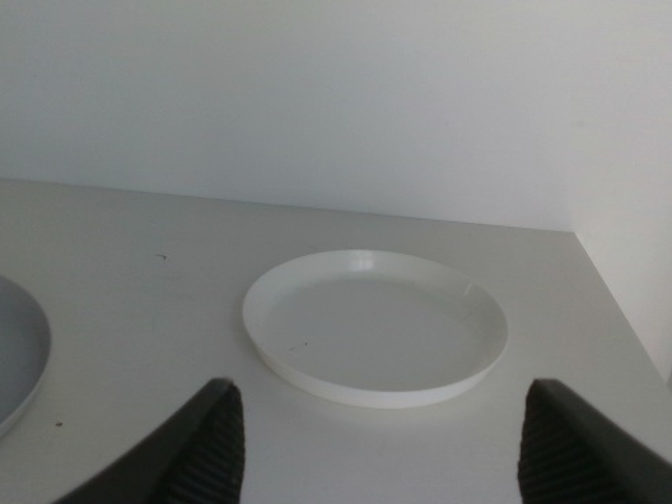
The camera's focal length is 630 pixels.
In the approach direction, what's the distance between the fingertips and the white bowl at (375,325)? Answer: ~314 millimeters
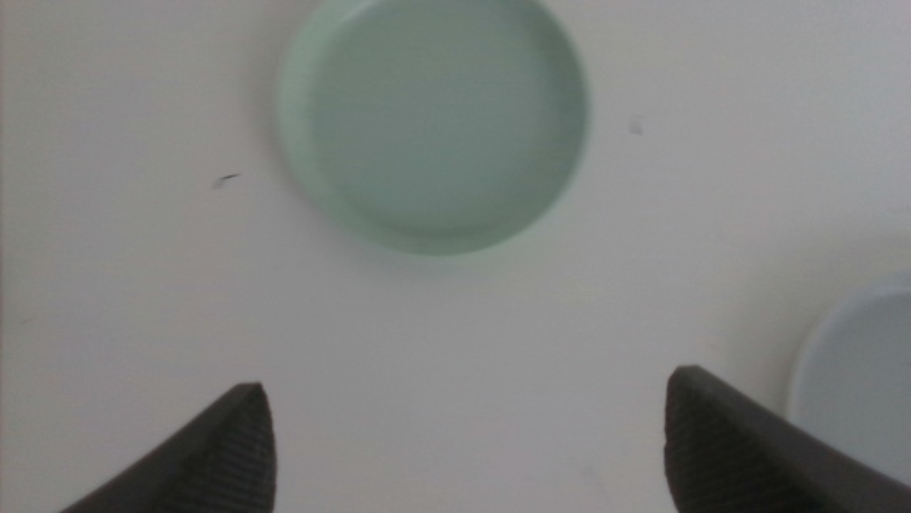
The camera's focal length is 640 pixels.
In the approach direction, what's the distance between the fingertips and the grey-blue bowl at (861,378)? Answer: ~203 millimeters
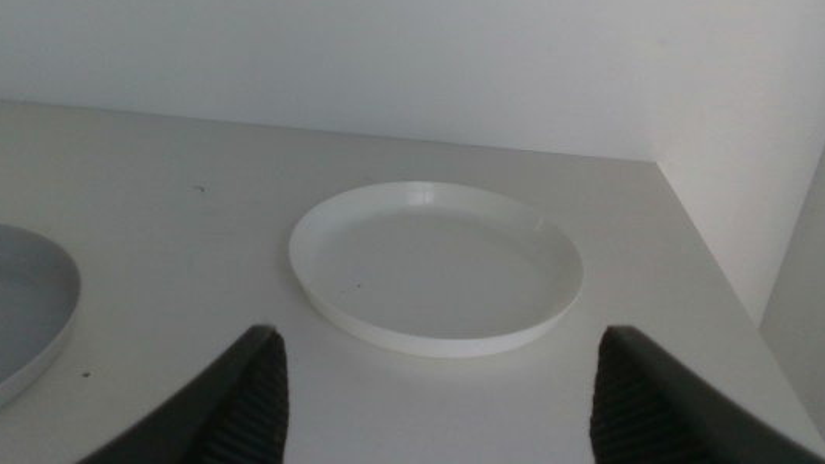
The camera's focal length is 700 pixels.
In the approach direction, what's the distance between the fingertips and the white bowl at (437,266)? Answer: ~312 millimeters
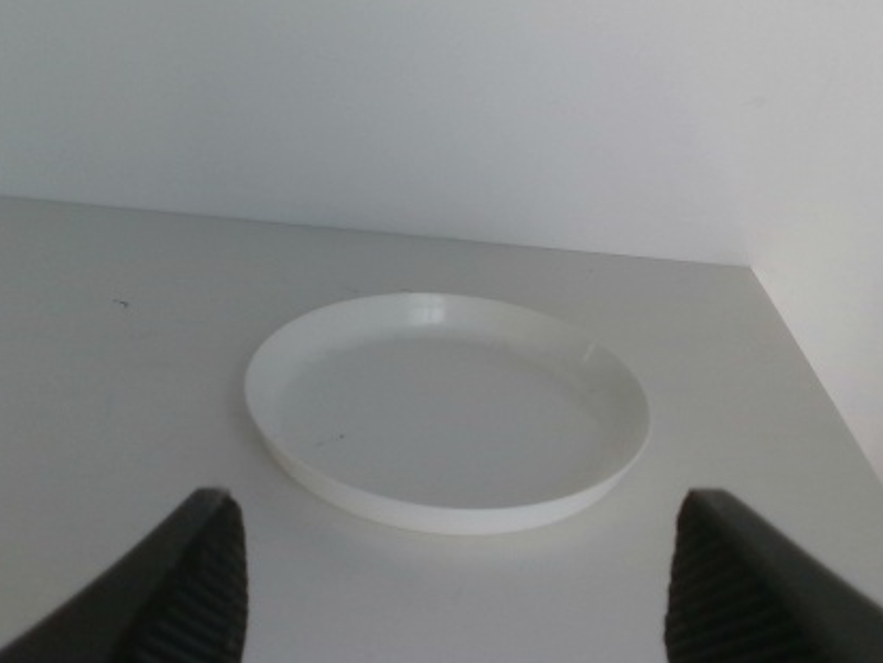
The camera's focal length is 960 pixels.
In the approach direction, what's the distance between the fingertips and the white bowl at (447,409)? Answer: ~313 millimeters
